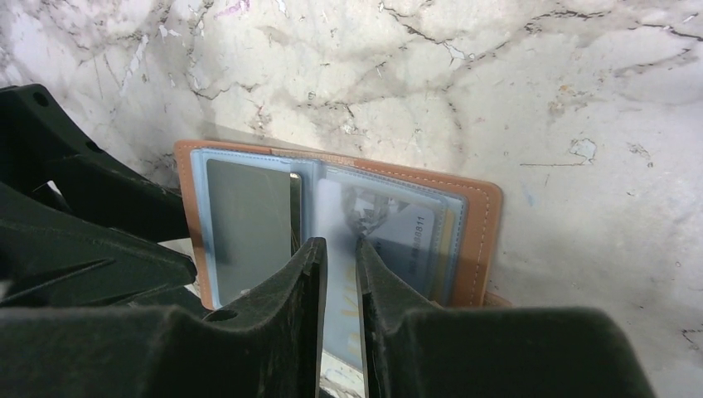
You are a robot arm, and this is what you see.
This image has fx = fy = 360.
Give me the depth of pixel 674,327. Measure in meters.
about 0.103 m

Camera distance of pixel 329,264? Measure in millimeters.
about 163 mm

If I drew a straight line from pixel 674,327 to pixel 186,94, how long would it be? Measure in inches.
about 9.2 in

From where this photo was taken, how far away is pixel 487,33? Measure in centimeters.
about 11.0 cm

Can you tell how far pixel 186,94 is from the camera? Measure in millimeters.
about 203 mm

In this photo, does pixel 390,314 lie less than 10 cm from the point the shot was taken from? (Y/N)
Y

